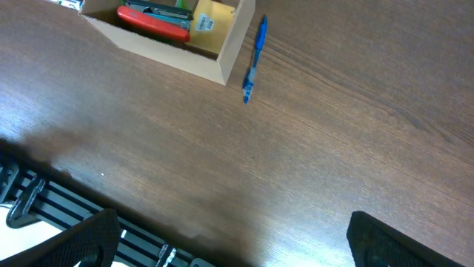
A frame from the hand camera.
[request] How long is a straight line from the fingertips to the blue pen at (247,86)? [centimetres] Answer in JSON.
[reply] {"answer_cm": 30.5}
